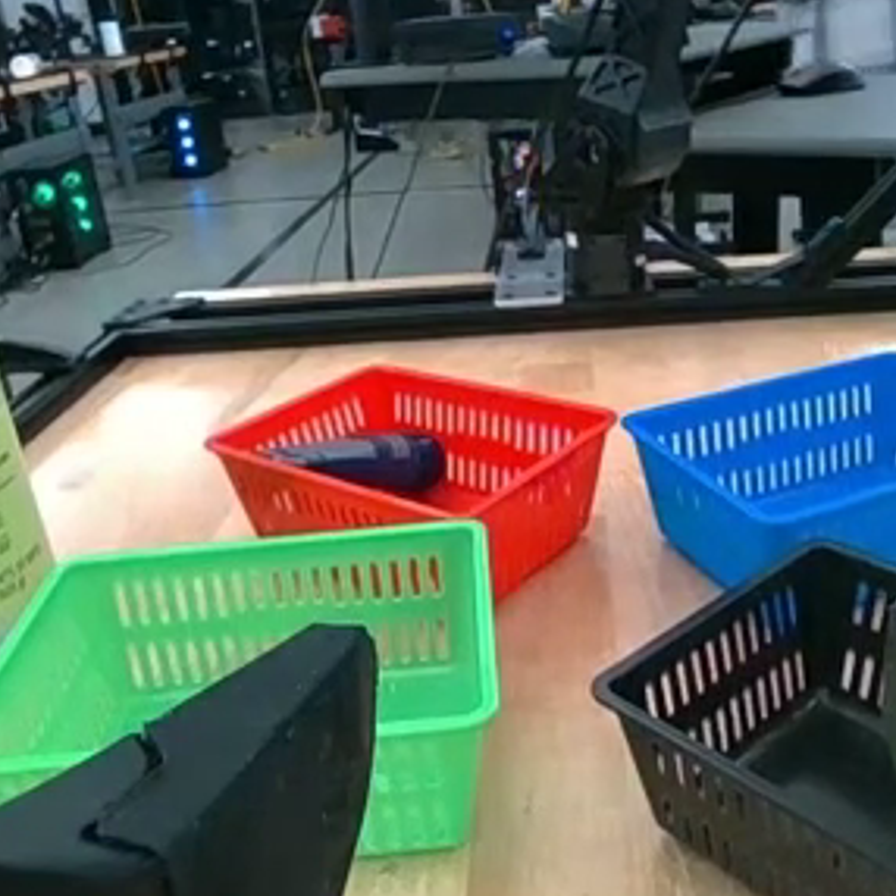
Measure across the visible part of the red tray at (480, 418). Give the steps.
Actual size ≈ 16.9 cm
Edges: (246, 422), (588, 513)
Size in pixels = √((588 − 246)² + (513 − 422)²) = 354 px
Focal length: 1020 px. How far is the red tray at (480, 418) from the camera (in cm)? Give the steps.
Depth = focal length × actual size / size in pixels = 1020 × 16.9 / 354 = 48.7 cm
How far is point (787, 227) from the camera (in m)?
1.354
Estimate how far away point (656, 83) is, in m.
0.669
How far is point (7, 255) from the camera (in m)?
3.623
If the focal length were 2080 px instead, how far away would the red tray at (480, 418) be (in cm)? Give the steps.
Depth = focal length × actual size / size in pixels = 2080 × 16.9 / 354 = 99.3 cm
